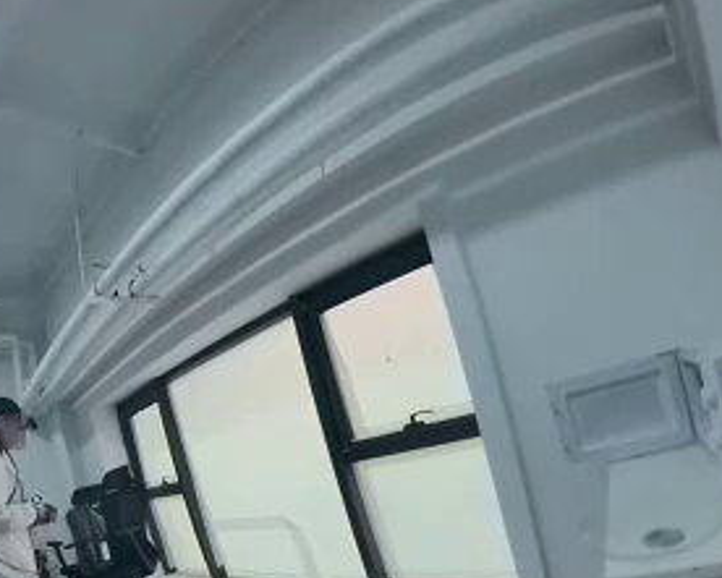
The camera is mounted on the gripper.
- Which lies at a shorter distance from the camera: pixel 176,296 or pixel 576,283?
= pixel 576,283
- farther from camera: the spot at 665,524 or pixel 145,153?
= pixel 145,153
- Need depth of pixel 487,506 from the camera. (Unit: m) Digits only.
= 1.49
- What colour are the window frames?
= The window frames are black.
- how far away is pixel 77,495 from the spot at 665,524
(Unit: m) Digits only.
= 3.94
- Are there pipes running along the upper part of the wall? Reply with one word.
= Yes
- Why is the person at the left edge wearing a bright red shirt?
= Their top is white, not red.
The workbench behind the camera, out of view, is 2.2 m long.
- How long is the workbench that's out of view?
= 2.2 m long
